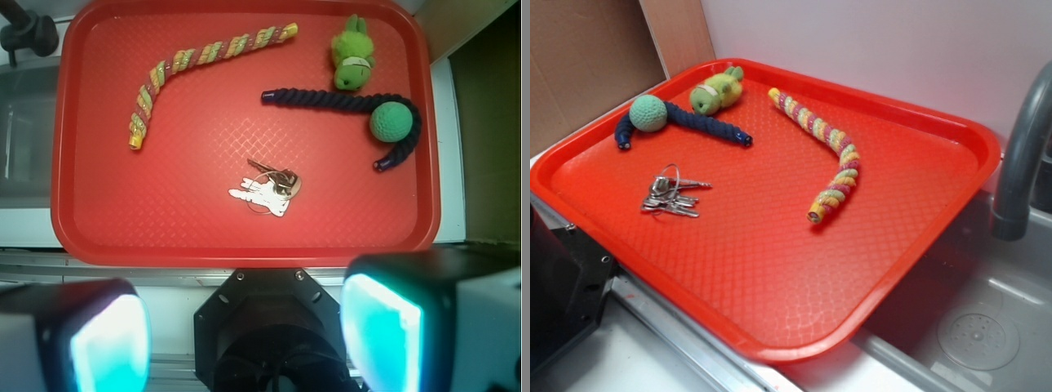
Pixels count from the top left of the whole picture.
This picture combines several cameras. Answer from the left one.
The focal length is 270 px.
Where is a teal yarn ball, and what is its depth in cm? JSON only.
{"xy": [391, 120], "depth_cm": 26.1}
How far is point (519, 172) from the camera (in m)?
0.232
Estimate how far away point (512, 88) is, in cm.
22.9
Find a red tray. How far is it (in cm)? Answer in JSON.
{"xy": [74, 203], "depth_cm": 28.3}
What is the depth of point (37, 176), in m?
0.287
